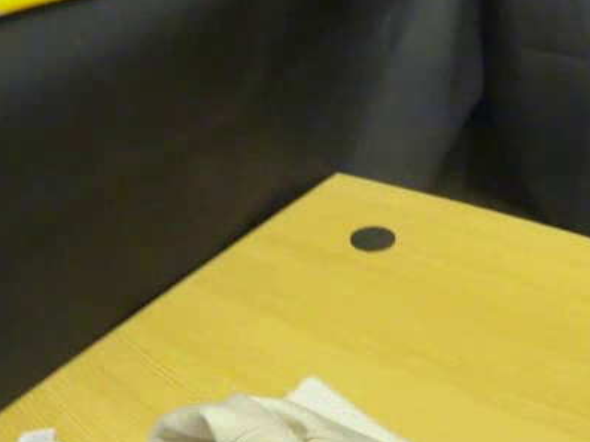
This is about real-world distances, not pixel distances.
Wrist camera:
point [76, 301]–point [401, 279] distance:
296 millimeters.
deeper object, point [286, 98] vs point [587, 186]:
Point [587, 186].
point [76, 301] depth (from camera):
375 millimeters.
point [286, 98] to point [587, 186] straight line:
600 millimeters.
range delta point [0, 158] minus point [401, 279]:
-143 millimeters.
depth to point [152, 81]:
378 millimeters.
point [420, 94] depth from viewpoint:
709 millimeters.
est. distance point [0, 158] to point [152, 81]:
147 millimeters.
